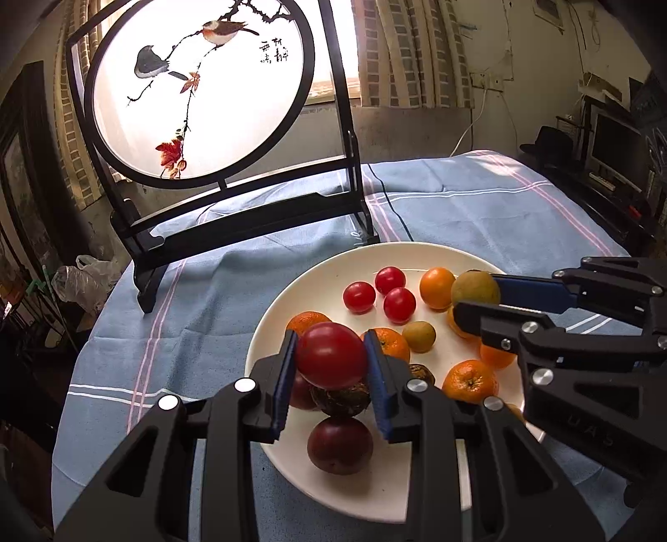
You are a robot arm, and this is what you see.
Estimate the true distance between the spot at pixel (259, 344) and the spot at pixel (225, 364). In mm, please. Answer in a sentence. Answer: They're about 61 millimeters apart.
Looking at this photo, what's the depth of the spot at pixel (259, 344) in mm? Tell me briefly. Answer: Estimated at 204 millimeters.
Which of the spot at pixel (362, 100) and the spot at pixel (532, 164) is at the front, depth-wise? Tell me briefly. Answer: The spot at pixel (362, 100), I think.
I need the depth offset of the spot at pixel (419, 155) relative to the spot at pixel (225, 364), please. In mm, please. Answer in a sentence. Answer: The spot at pixel (419, 155) is 728 millimeters farther back.
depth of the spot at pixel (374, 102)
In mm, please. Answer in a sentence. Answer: It's about 710 millimeters away.
